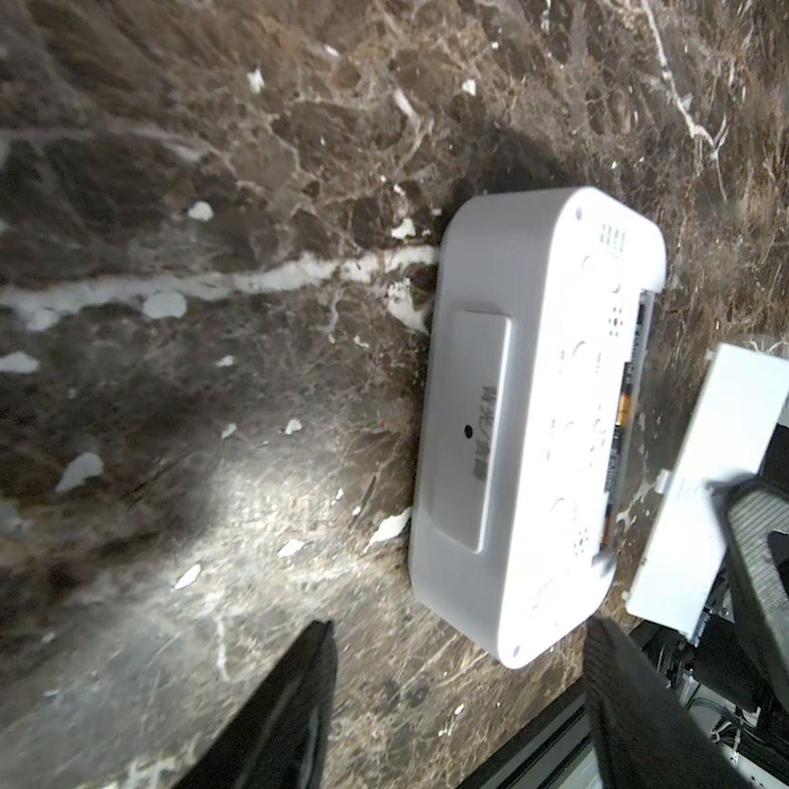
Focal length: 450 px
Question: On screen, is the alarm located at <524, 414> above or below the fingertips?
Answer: The alarm located at <524, 414> appears above the fingertips in the image.

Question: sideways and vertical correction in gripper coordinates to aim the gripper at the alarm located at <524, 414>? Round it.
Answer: Shift 2 centimeters to the right and 3 centimeters up.

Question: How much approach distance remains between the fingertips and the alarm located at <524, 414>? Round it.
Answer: Close to 4 centimeters.

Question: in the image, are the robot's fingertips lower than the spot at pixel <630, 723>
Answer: No.

